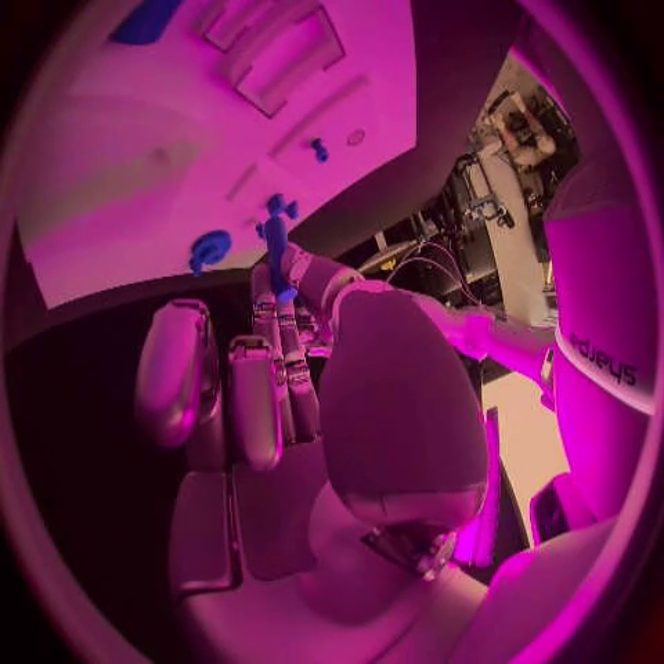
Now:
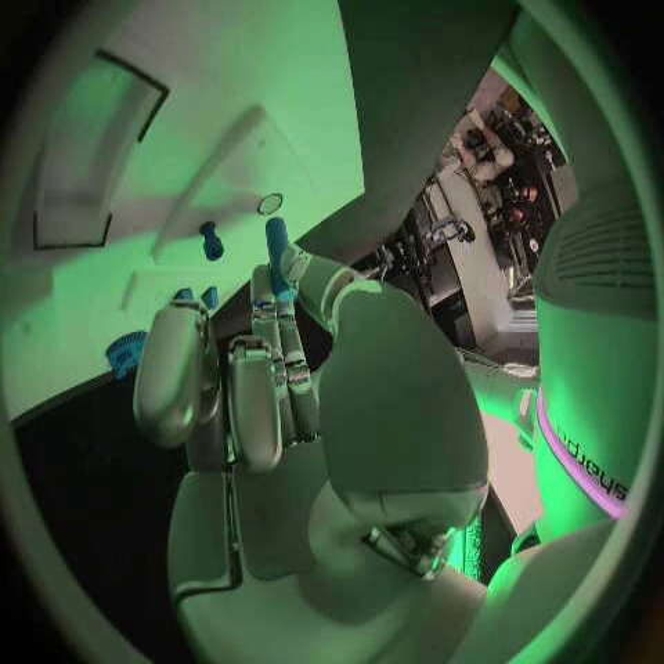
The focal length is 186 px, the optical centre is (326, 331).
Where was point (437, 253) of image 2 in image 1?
[475, 232]
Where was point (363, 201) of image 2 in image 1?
[411, 156]
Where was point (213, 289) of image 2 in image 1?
[295, 204]
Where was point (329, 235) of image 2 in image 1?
[383, 182]
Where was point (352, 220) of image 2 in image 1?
[401, 172]
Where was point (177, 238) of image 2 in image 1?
[294, 143]
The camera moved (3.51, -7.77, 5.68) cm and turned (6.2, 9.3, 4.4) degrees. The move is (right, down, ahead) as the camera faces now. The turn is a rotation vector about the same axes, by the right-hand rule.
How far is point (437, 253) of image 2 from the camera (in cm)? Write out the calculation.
Same point in image 1: (475, 232)
Lens distortion: too large to triangulate
Depth ≈ 127.9 cm
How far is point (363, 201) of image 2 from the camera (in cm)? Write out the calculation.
Same point in image 1: (411, 156)
Lens distortion: too large to triangulate
Depth ≈ 23.4 cm
